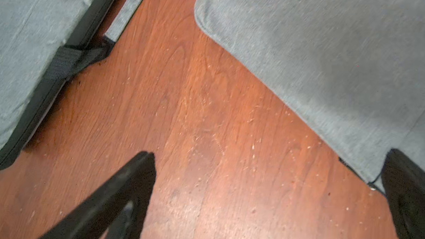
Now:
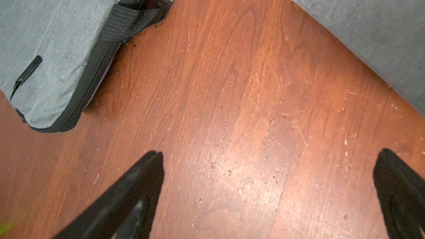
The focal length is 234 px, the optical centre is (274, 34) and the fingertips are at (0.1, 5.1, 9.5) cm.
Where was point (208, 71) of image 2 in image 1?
[144, 100]
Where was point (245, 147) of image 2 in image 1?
[173, 163]
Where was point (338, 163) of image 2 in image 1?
[247, 165]
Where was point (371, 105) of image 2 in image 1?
[271, 114]
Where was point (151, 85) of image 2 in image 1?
[93, 117]
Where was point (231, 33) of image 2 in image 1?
[165, 65]
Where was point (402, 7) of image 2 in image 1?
[277, 37]
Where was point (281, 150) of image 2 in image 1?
[203, 161]
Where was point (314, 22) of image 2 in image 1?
[226, 51]
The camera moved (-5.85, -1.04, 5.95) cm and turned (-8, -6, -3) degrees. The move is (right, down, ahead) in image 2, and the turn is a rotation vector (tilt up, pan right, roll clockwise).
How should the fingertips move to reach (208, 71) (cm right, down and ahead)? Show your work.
In image 1: (144, 100)
Lens distortion: small
Corrected for the turn = (144, 100) rotated by (8, 6, 3) degrees = (175, 58)
Shift in x = 175 - 208 = -33 px
Pixels from centre = 175 - 274 = -99 px
Depth = (focal length × move right - pixels from centre × move ahead) / shift = (234 × (-5.85) - (-99) × 5.95) / (-33) = (-1368.9 - (-589.05)) / (-33) = -779.85 / (-33) = 23.6 cm
Right of the camera ≈ -6.8 cm
Down from the camera ≈ 3.6 cm
From the fingertips = (right, down, depth) - fingertips = (-6.8, 3.6, 23.6) - (0.1, 5.1, 9.5) = (-6.9, -1.5, 14.1) cm
Would closing now pinch that exact spot? no
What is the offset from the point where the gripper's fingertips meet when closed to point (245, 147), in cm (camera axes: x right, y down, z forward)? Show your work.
In image 1: (173, 163)
Lens distortion: small
Corrected for the turn = (173, 163) rotated by (8, 6, 3) degrees = (201, 115)
Shift in x = 201 - 245 = -44 px
Pixels from centre = 201 - 274 = -73 px
Depth = (focal length × move right - pixels from centre × move ahead) / shift = (234 × (-5.85) - (-73) × 5.95) / (-44) = (-1368.9 - (-434.35)) / (-44) = -934.55 / (-44) = 21.2 cm
Right of the camera ≈ -2.7 cm
Down from the camera ≈ 9.6 cm
From the fingertips = (right, down, depth) - fingertips = (-2.7, 9.6, 21.2) - (0.1, 5.1, 9.5) = (-2.8, 4.5, 11.7) cm
Would closing now pinch that exact spot? no
